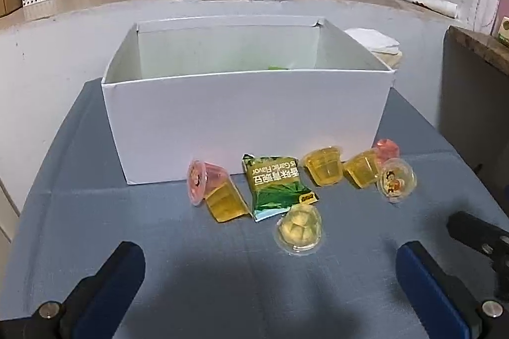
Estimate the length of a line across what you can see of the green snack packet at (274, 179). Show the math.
Real size ≈ 5.2 cm
Edges: (249, 188), (299, 172)
Size in the image = sqrt((299 - 249)^2 + (188 - 172)^2) = 52 px
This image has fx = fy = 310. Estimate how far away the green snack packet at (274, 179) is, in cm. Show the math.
Distance from the camera = focal length * real size / size in the image = 310 * 5.2 / 52 = 31.0 cm
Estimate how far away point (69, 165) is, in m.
0.312
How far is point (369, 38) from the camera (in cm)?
46.5
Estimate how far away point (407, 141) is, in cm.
41.1
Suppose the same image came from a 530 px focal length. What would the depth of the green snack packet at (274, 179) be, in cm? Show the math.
Distance from the camera = focal length * real size / size in the image = 530 * 5.2 / 52 = 53.0 cm
